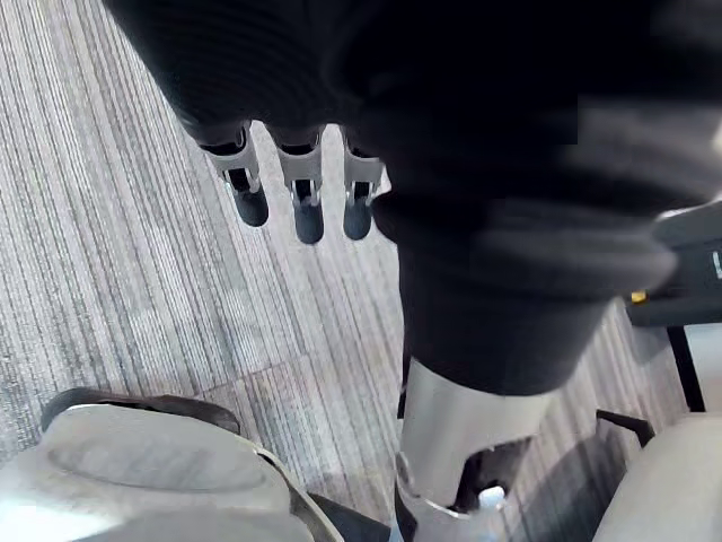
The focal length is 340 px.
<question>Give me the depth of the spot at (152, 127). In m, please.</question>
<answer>That's 0.512 m.</answer>
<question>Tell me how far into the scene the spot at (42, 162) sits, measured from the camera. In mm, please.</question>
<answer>Close to 449 mm.</answer>
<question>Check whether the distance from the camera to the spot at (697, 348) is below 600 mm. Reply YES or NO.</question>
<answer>NO</answer>
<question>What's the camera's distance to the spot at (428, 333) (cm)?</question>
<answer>About 6.4 cm.</answer>
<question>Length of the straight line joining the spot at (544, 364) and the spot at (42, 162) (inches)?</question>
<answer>About 24.8 in.</answer>
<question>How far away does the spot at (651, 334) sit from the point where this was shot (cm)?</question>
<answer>104.7 cm, roughly.</answer>
